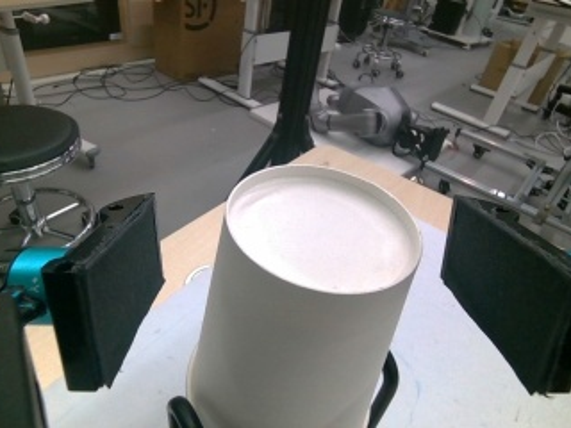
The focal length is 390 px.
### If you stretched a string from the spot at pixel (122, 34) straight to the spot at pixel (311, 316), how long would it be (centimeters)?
269.6 cm

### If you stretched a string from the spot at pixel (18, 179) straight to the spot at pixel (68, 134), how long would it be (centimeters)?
16.2 cm

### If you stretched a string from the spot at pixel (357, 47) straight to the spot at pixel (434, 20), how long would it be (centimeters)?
153.2 cm

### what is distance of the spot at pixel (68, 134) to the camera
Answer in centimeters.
90.4 cm

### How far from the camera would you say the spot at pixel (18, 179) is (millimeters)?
803 mm

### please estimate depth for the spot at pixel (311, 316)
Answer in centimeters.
10.3 cm

